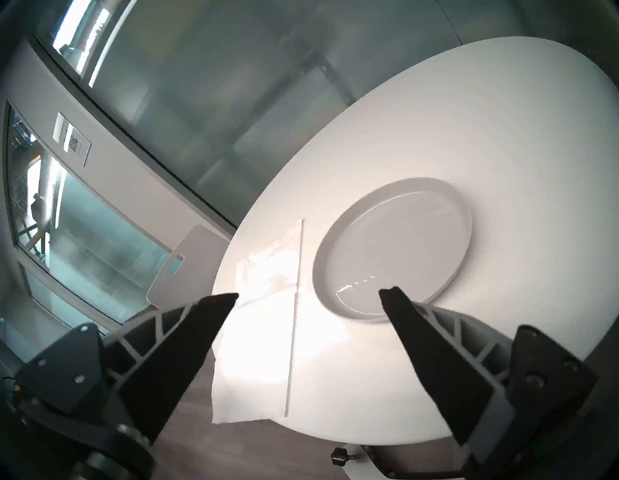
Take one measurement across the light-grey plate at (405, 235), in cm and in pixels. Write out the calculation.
Actual span ≈ 18.0 cm
Opposite edges: (313, 282), (470, 216)
Span in the image = sqrt((470 - 313)^2 + (282 - 216)^2) = 170 px
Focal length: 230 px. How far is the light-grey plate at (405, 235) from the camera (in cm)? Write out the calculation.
Distance = focal length * actual span / span in the image = 230 * 18.0 / 170 = 24.4 cm
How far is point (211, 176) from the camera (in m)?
1.20
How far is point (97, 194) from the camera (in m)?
1.26
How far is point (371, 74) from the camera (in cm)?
80.0
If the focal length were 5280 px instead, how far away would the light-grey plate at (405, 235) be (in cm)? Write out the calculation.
Distance = focal length * actual span / span in the image = 5280 * 18.0 / 170 = 559.1 cm
